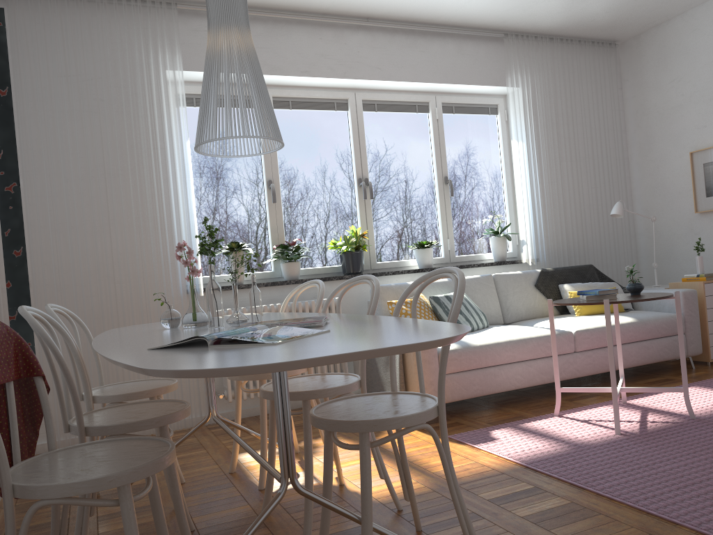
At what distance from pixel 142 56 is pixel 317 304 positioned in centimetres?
231

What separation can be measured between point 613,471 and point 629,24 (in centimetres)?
435

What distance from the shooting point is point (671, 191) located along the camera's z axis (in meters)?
5.52

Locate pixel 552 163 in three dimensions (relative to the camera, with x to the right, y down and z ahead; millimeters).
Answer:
(1734, -1016, 5462)

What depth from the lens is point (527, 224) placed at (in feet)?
17.4

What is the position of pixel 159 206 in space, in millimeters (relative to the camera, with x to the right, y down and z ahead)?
(-1306, -476, 4099)

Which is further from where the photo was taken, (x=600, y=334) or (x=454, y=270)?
(x=600, y=334)

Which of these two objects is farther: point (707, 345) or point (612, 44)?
point (612, 44)

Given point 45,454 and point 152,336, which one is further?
point 152,336

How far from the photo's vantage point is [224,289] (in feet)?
14.1

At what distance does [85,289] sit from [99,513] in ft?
5.51

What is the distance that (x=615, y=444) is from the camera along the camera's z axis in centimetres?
292

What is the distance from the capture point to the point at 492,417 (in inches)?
146

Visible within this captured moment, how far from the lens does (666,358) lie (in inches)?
175

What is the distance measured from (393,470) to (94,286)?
7.47ft

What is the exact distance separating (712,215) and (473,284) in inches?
87.0

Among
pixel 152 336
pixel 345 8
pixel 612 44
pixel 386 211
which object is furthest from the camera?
pixel 612 44

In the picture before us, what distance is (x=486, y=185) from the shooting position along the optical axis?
5563mm

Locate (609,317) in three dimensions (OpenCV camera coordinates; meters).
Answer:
(1.27, 0.20, 3.10)

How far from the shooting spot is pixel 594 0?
484 centimetres

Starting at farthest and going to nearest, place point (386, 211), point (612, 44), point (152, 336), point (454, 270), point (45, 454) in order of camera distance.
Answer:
point (612, 44), point (386, 211), point (152, 336), point (454, 270), point (45, 454)

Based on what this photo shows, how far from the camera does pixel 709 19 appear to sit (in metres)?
5.07

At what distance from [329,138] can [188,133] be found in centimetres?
122
